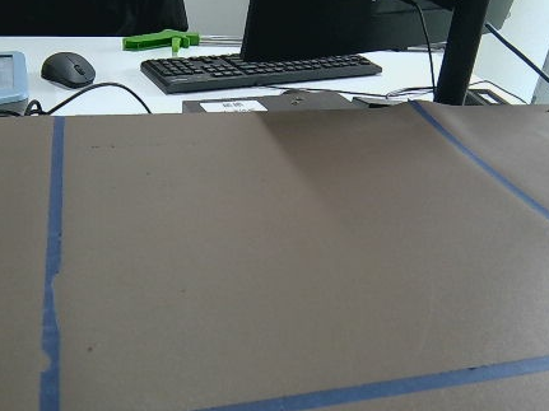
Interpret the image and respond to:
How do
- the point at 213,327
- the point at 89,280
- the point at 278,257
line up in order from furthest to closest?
the point at 278,257 > the point at 89,280 > the point at 213,327

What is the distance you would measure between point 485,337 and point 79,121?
1.394 ft

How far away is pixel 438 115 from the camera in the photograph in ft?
2.28

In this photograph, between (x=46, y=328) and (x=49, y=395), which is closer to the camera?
(x=49, y=395)

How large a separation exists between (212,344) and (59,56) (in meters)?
0.79

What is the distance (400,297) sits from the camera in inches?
15.47

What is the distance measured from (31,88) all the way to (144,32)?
2.102 ft

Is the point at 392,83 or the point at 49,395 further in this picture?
the point at 392,83

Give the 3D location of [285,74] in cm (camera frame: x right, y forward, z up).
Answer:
(2.0, 107.1, 23.6)

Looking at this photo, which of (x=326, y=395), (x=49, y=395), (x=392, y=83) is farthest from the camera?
(x=392, y=83)

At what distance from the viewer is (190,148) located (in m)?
0.56

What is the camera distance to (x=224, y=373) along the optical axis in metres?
0.32

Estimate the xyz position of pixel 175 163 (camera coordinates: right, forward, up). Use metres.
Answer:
(-0.089, 0.527, 0.038)

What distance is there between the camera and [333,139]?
61.2 cm

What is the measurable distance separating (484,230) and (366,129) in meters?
0.21

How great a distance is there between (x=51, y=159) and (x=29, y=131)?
0.07 metres

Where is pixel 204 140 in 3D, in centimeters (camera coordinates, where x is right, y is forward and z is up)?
(-6.9, 57.7, 6.4)

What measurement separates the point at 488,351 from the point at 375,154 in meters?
0.27

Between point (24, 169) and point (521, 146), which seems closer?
point (24, 169)

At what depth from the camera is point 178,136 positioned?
1.891 feet

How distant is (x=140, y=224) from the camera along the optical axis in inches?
17.08

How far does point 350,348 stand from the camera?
34.4 cm

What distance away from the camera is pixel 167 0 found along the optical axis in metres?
1.51
